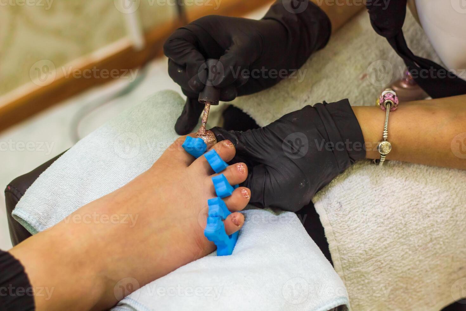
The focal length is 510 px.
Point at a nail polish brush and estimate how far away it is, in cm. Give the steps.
Location: (209, 101)
Edges: (205, 142), (212, 60)
Apparent span = √((212 - 205)² + (142 - 60)²) = 82 px
Actual span ≈ 7.4 cm
Depth = focal length · actual span / apparent span = 510 · 7.4 / 82 = 46.0 cm
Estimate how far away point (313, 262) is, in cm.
41.7
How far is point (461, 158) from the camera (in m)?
0.446
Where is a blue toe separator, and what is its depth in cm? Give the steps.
Location: (216, 202)
Edges: (201, 139), (227, 254)
Apparent span = √((227 - 201)² + (254 - 139)²) = 118 px
Actual span ≈ 10.0 cm
Depth = focal length · actual span / apparent span = 510 · 10.0 / 118 = 43.2 cm
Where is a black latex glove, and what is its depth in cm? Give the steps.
Location: (298, 154)
Edges: (242, 184), (359, 127)
Apparent span = √((359 - 242)² + (184 - 127)²) = 130 px
Actual span ≈ 11.7 cm
Depth = focal length · actual span / apparent span = 510 · 11.7 / 130 = 45.9 cm
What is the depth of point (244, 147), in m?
0.463
